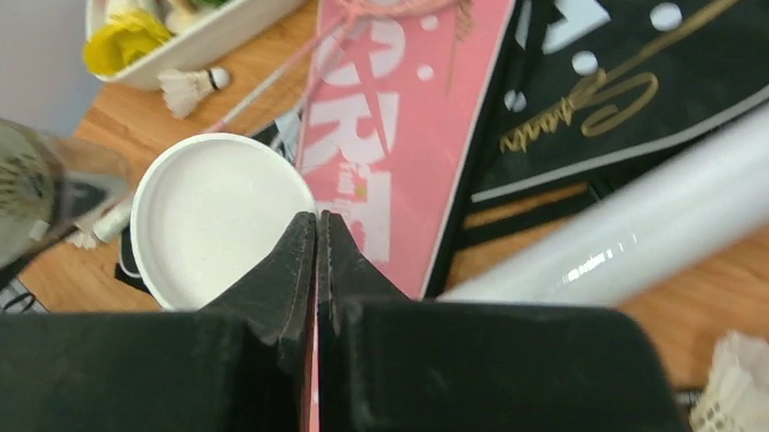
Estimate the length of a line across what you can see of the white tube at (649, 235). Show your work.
Real size ≈ 6.1 cm
Edges: (623, 190), (671, 273)
Size in the image = √((671 − 623)² + (273 − 190)²) = 96 px
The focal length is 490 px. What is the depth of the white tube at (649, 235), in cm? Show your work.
Distance from the camera = focal length × real size / size in the image = 490 × 6.1 / 96 = 31.1 cm
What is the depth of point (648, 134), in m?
0.382
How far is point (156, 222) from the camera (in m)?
0.161
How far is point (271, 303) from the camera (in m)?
0.080
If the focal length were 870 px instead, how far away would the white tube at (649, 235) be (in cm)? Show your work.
Distance from the camera = focal length × real size / size in the image = 870 × 6.1 / 96 = 55.3 cm
